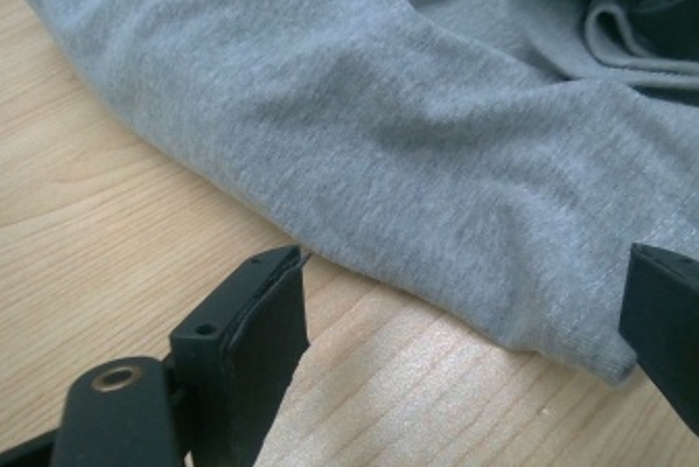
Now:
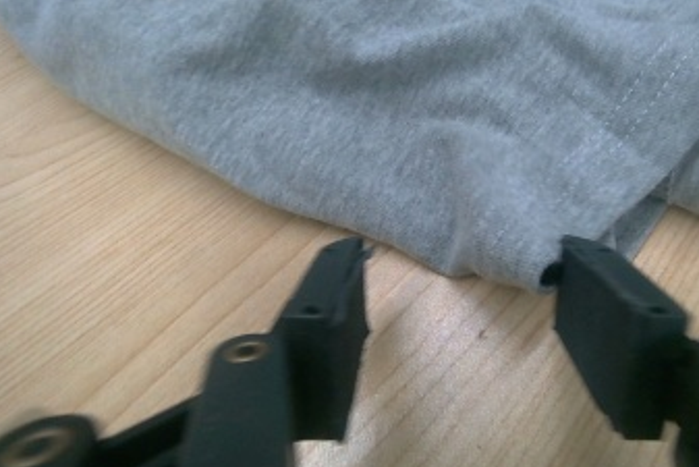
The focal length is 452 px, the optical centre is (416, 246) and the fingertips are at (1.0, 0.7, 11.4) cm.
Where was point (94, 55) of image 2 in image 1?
[160, 93]
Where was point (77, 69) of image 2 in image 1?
[140, 104]
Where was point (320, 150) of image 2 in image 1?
[382, 208]
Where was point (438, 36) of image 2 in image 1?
[512, 103]
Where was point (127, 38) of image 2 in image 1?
[198, 81]
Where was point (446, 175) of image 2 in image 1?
[508, 243]
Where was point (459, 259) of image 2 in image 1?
[522, 336]
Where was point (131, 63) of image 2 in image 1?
[200, 106]
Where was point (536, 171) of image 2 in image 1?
[604, 254]
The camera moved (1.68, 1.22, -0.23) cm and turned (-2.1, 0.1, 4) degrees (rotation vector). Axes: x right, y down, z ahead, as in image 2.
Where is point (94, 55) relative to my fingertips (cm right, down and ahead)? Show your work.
Match in image 1: (160, 93)
Lens distortion: small
With the camera's turn undone = (160, 93) rotated by (2.1, -0.1, -4) degrees = (145, 93)
Disparity in x = 145 - 94 = 51 px
Pixels from centre = 145 - 416 = -271 px
Depth = (focal length * move right - pixels from centre * move ahead) / disparity = (452 * 1.68 - (-271) * (-0.23)) / 51 = (759.36 - 62.33) / 51 = 697.03 / 51 = 13.7 cm
Right of the camera ~ -9.9 cm
Down from the camera ~ -5.9 cm
Offset = (right, down, depth) - fingertips = (-9.9, -5.9, 13.7) - (1.0, 0.7, 11.4) = (-10.9, -6.6, 2.3) cm
Between the fingers? no
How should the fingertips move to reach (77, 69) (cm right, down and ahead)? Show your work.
Match in image 1: (140, 104)
Lens distortion: small
With the camera's turn undone = (140, 104) rotated by (2.1, -0.1, -4) degrees = (126, 105)
Disparity in x = 126 - 77 = 49 px
Pixels from centre = 126 - 416 = -290 px
Depth = (focal length * move right - pixels from centre * move ahead) / disparity = (452 * 1.68 - (-290) * (-0.23)) / 49 = (759.36 - 66.7) / 49 = 692.66 / 49 = 14.1 cm
Right of the camera = (x - centre x) * depth / focal length = (77 - 416) * 14.1 / 452 = -10.6 cm
Down from the camera = (y - centre y) * depth / focal length = (69 - 246) * 14.1 / 452 = -5.5 cm
Offset = (right, down, depth) - fingertips = (-10.6, -5.5, 14.1) - (1.0, 0.7, 11.4) = (-11.6, -6.2, 2.7) cm
Between the fingers? no
